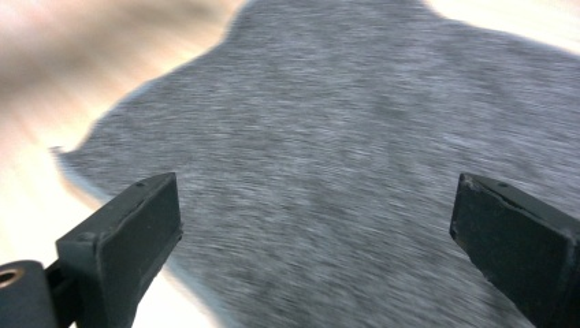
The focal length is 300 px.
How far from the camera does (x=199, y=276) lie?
0.143 meters

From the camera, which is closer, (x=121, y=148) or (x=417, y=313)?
(x=417, y=313)

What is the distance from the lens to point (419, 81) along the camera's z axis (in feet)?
0.654

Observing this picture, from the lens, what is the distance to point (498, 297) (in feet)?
0.427

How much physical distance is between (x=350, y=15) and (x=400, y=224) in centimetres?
17.7

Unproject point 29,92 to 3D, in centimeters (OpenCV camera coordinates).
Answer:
(-19.6, -5.4, 22.3)

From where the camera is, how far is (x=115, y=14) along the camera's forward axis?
26.8 cm

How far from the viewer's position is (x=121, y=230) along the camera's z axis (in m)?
0.062

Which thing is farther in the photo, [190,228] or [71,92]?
[71,92]

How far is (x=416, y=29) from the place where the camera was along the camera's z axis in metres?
0.228

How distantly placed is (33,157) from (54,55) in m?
0.107

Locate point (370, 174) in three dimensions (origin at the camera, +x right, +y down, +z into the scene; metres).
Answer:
(0.045, 0.006, 0.166)

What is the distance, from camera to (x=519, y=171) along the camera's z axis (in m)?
0.161

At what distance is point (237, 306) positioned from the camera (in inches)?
5.33

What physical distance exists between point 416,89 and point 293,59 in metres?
0.089

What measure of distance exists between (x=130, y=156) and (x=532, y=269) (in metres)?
0.195

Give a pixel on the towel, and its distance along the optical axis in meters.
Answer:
(328,149), 0.176 meters

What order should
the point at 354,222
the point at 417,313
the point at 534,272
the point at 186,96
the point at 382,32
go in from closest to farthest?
the point at 534,272 < the point at 417,313 < the point at 354,222 < the point at 186,96 < the point at 382,32
